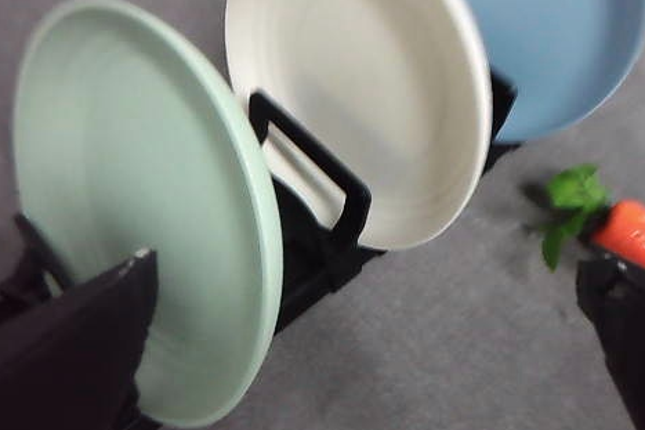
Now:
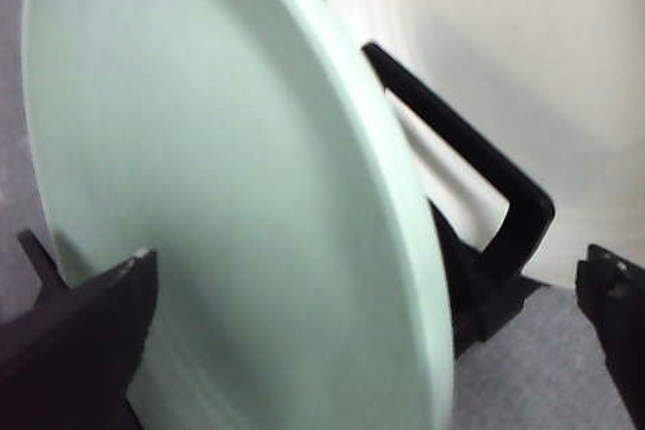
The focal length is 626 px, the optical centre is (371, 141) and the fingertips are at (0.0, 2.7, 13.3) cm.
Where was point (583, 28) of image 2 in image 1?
[388, 84]
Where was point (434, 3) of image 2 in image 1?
[302, 64]
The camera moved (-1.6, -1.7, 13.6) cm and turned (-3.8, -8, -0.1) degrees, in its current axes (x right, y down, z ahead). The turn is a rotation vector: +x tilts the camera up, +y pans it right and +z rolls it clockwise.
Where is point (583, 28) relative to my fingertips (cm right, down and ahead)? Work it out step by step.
Same point in image 1: (388, 84)
Lens distortion: small
Without the rotation = (388, 84) rotated by (3.8, 8, 0.1) degrees = (477, 41)
Parallax in x = 477 − 583 = -106 px
Pixels from centre = 477 − 371 = 106 px
Depth = (focal length × move right − pixels from centre × move ahead) / parallax = (626 × (-1.6) − 106 × 13.6) / (-106) = (-1001.6 − 1441.6) / (-106) = -2443.2 / (-106) = 23.0 cm
Right of the camera = (x − centre x) × depth / focal length = (583 − 371) × 23.0 / 626 = 7.8 cm
Down from the camera = (y − centre y) × depth / focal length = (28 − 141) × 23.0 / 626 = -4.2 cm
Offset = (right, down, depth) − fingertips = (7.8, -4.2, 23.0) − (0.0, 2.7, 13.3) = (7.8, -6.9, 9.7) cm
Between the fingers? no
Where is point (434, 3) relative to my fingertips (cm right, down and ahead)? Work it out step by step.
Same point in image 1: (302, 64)
Lens distortion: small
Without the rotation = (302, 64) rotated by (3.8, 8, 0.1) degrees = (390, 22)
Parallax in x = 390 − 434 = -44 px
Pixels from centre = 390 − 371 = 19 px
Depth = (focal length × move right − pixels from centre × move ahead) / parallax = (626 × (-1.6) − 19 × 13.6) / (-44) = (-1001.6 − 258.4) / (-44) = -1260 / (-44) = 28.6 cm
Right of the camera = (x − centre x) × depth / focal length = (434 − 371) × 28.6 / 626 = 2.9 cm
Down from the camera = (y − centre y) × depth / focal length = (3 − 141) × 28.6 / 626 = -6.3 cm
Offset = (right, down, depth) − fingertips = (2.9, -6.3, 28.6) − (0.0, 2.7, 13.3) = (2.9, -9.0, 15.3) cm
Between the fingers? no
